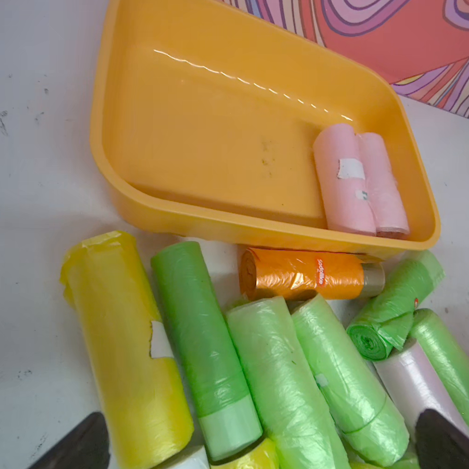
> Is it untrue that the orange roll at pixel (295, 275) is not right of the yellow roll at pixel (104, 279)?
yes
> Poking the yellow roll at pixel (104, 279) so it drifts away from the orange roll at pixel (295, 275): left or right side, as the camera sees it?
right
